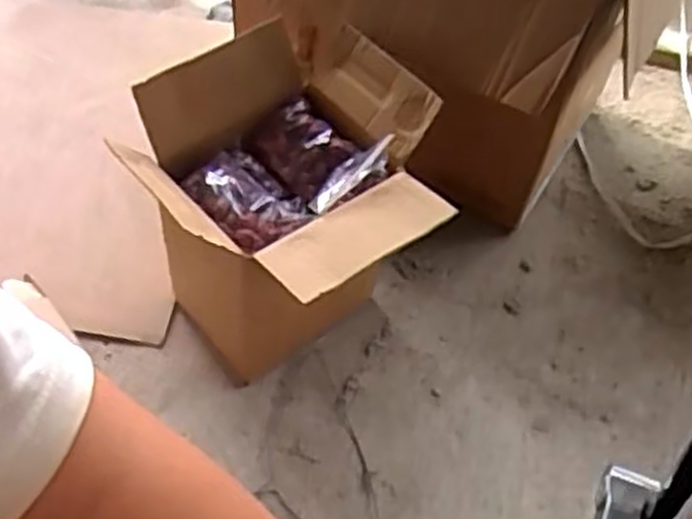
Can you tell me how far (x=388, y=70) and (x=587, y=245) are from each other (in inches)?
22.71

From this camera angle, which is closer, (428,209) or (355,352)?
(428,209)

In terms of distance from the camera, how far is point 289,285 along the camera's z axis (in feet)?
3.08

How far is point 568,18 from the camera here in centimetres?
108.4

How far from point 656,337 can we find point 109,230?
92.9cm

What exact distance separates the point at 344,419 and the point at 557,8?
636 mm

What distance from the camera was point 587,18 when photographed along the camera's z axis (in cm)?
106.5

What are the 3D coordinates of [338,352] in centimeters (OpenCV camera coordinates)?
(-1.3, 14.5, 127.5)

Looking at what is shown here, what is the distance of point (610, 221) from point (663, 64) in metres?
0.43

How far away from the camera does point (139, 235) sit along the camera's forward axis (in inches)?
53.60

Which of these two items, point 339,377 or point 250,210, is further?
point 339,377

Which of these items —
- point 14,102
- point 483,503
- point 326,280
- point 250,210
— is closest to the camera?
point 326,280

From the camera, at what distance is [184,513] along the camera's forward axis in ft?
0.83

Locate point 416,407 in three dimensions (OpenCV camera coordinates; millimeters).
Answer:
(104, 221, 1236)

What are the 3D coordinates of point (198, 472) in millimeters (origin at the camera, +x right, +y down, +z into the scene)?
(-49, 70, 267)

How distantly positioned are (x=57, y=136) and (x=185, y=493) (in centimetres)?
133.4

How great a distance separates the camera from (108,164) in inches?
55.54

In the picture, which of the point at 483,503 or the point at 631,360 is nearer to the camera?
the point at 483,503

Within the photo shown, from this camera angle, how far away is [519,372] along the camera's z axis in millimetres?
1281

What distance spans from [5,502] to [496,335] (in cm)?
115.2

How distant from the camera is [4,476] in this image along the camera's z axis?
0.23 m

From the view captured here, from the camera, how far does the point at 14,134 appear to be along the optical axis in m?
1.51

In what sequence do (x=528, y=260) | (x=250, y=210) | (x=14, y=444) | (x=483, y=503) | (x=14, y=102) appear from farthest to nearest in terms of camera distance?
(x=14, y=102) → (x=528, y=260) → (x=483, y=503) → (x=250, y=210) → (x=14, y=444)
